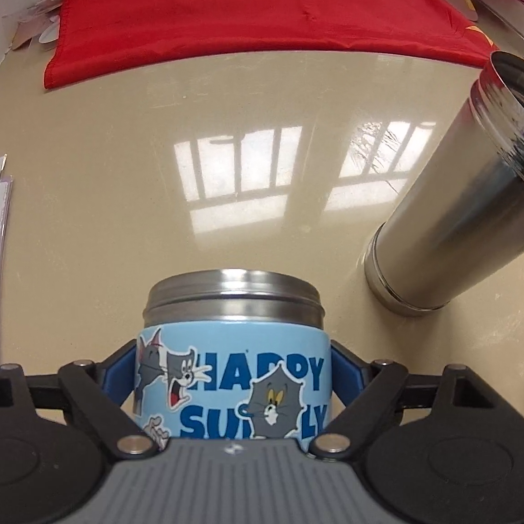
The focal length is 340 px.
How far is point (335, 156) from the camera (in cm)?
24.0
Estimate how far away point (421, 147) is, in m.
0.249
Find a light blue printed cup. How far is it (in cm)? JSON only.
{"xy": [232, 349], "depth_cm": 9.8}
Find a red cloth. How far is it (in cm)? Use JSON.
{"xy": [129, 14], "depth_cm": 31.3}
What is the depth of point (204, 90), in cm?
27.2
